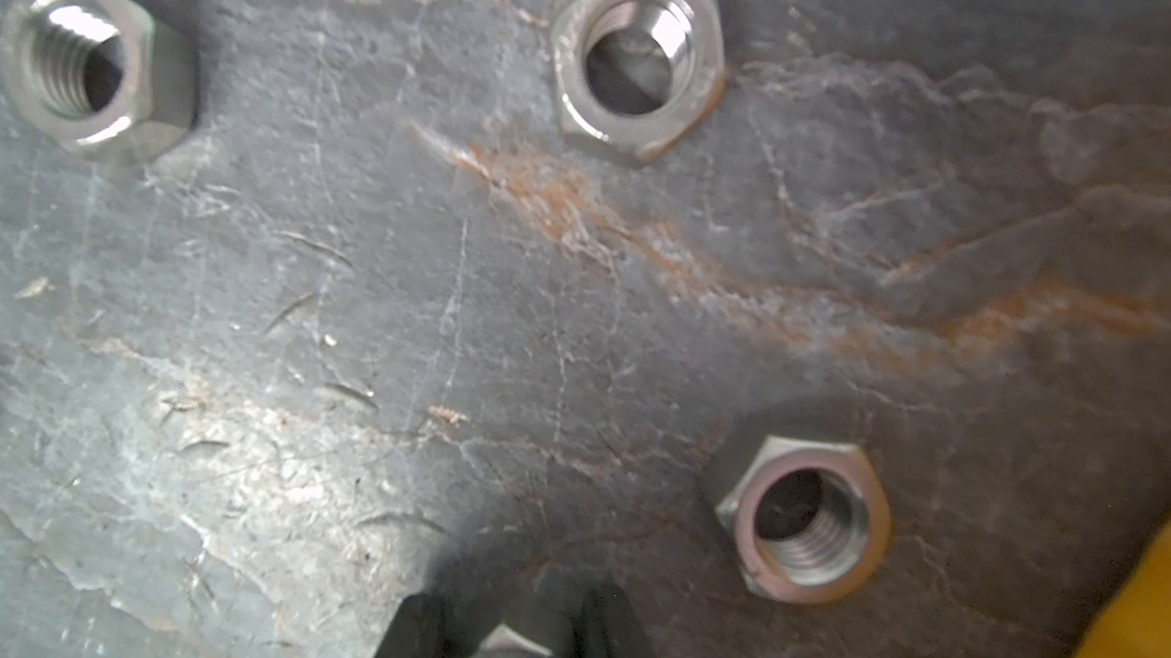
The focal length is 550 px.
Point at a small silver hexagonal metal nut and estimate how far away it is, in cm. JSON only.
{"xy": [798, 499], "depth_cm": 9.4}
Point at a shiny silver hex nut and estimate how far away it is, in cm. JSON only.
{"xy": [95, 63], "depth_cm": 9.3}
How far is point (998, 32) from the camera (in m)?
0.09
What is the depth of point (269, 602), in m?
0.10
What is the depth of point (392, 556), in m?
0.10
